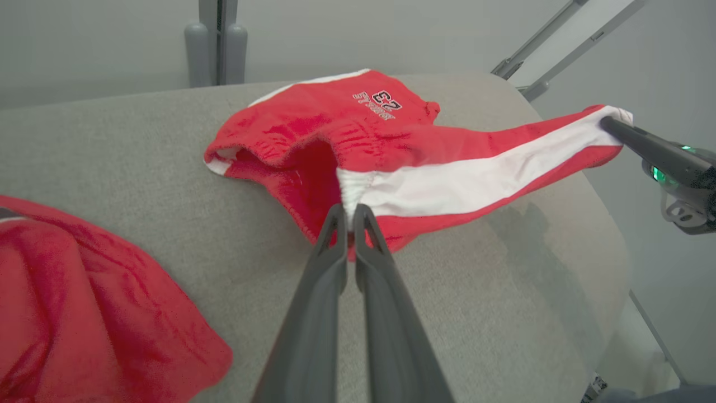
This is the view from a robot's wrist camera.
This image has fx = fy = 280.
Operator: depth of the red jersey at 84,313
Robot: Roughly 0.132 m
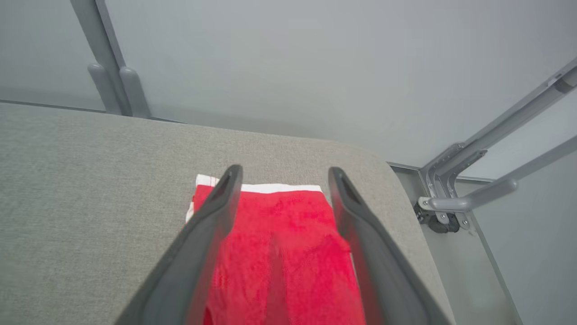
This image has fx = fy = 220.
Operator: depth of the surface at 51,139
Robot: Roughly 0.248 m
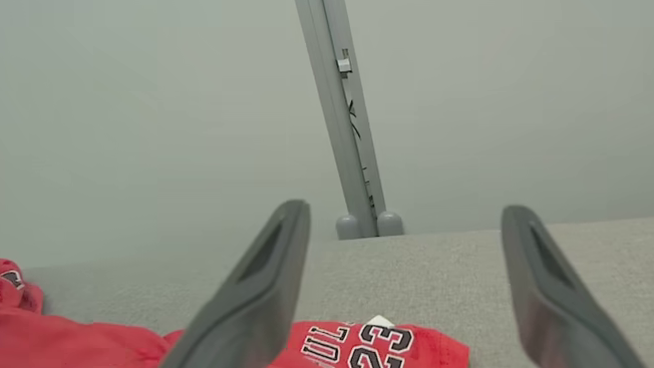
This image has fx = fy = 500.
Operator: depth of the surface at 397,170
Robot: Roughly 0.749 m
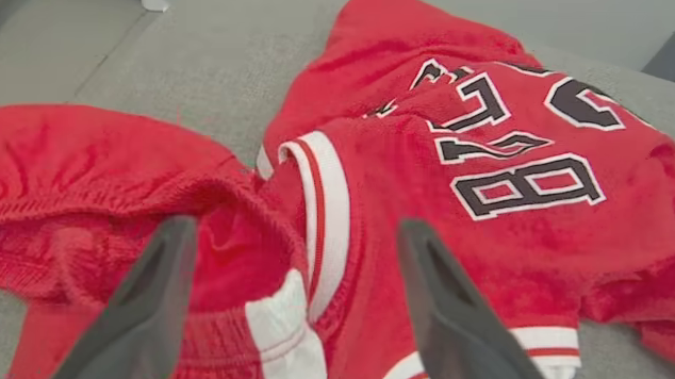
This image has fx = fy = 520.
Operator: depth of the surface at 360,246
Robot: Roughly 0.212 m
